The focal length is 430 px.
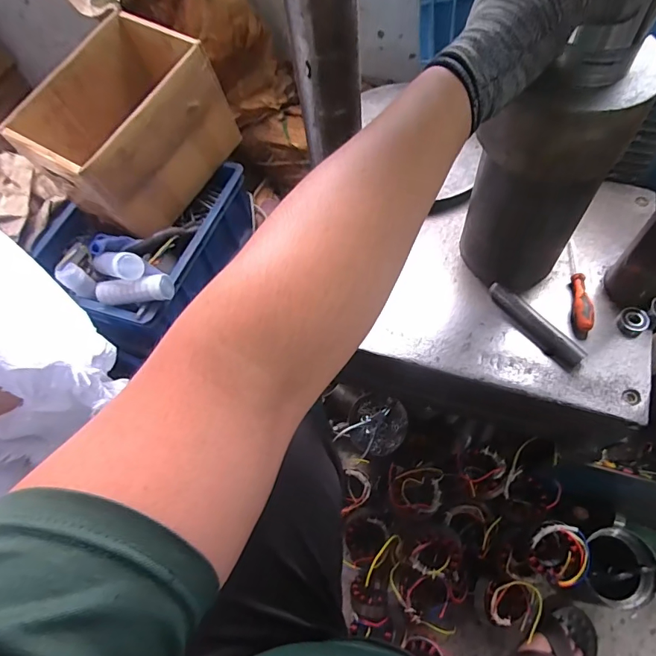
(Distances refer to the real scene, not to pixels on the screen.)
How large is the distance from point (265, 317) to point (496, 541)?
2.241 feet

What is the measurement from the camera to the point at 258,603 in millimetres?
402

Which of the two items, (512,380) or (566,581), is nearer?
(512,380)

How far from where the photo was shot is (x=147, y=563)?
0.173 meters

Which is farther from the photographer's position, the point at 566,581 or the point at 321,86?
the point at 566,581

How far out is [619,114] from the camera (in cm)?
33.6

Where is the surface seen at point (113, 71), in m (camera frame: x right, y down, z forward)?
(-0.406, -0.488, 0.939)

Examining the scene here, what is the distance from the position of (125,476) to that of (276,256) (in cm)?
12.3

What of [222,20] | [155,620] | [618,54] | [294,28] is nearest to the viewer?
[155,620]

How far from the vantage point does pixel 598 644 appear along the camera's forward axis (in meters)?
0.680

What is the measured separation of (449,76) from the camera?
29.8 cm

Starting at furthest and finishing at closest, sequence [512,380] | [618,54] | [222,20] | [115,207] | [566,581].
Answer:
[222,20] → [115,207] → [566,581] → [512,380] → [618,54]

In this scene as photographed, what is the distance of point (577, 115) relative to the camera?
0.339 meters

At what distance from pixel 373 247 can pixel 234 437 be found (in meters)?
0.129

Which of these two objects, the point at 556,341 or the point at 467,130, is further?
the point at 556,341

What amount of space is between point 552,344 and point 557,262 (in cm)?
13.6

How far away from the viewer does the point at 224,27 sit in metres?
0.948

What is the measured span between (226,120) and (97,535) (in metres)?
0.917

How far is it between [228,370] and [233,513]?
2.74 inches

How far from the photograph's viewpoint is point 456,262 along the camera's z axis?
58.6 centimetres

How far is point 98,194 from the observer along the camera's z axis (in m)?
0.786

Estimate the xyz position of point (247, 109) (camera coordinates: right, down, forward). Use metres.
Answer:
(-0.172, -0.479, 1.039)

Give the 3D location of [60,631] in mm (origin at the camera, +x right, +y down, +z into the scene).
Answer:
(-93, 107, 152)
